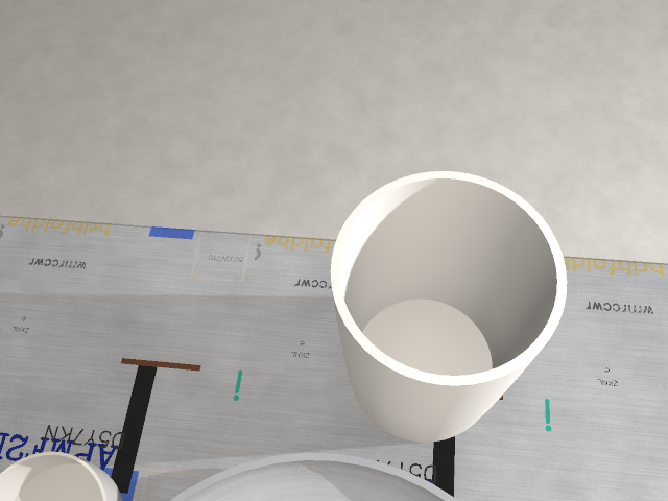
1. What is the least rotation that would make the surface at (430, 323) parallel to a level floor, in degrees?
0°
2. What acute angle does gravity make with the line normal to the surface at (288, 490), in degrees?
30°
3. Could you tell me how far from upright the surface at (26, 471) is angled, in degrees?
3°
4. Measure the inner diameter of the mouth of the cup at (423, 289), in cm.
7 centimeters
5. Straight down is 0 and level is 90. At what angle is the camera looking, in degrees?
26°
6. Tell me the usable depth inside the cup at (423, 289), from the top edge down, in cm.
12 centimeters
